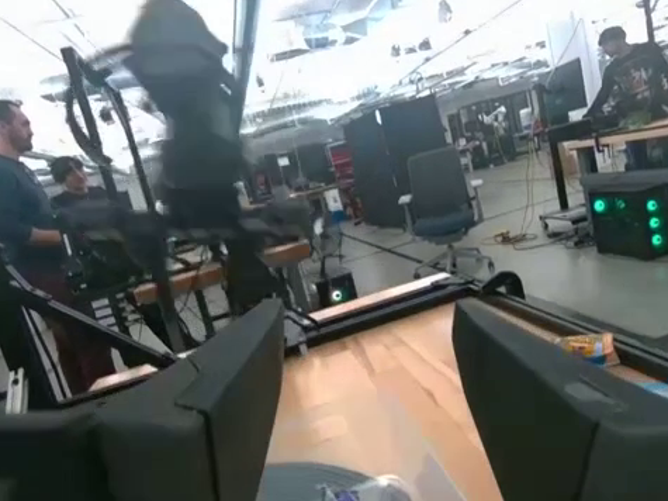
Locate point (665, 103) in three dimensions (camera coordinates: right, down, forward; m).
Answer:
(2.375, -1.051, 3.200)

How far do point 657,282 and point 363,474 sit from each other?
3093 mm

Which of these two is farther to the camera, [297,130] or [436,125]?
[297,130]

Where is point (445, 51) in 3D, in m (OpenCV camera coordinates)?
(1.231, -2.207, 4.977)

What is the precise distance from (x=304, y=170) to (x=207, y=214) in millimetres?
4910

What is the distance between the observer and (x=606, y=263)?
3292 mm

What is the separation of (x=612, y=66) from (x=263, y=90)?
3395 mm

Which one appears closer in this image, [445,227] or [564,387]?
[564,387]

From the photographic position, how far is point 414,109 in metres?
4.44

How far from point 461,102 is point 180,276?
4.10 meters

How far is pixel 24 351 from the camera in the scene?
2.255ft

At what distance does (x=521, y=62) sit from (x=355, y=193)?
2299 mm

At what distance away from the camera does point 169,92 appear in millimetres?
323

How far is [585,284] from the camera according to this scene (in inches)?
119.30

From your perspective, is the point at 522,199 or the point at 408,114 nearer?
the point at 408,114

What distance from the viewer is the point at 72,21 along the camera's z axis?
3935mm

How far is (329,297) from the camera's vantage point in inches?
112.59

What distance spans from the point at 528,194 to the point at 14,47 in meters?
5.09

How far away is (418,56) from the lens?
5.05 m

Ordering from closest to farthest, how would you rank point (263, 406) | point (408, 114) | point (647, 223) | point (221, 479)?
point (221, 479), point (263, 406), point (647, 223), point (408, 114)

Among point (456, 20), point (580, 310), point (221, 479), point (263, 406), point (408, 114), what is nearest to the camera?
point (221, 479)

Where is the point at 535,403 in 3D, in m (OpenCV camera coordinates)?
(0.032, 0.024, 0.072)

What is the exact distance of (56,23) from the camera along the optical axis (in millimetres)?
3899
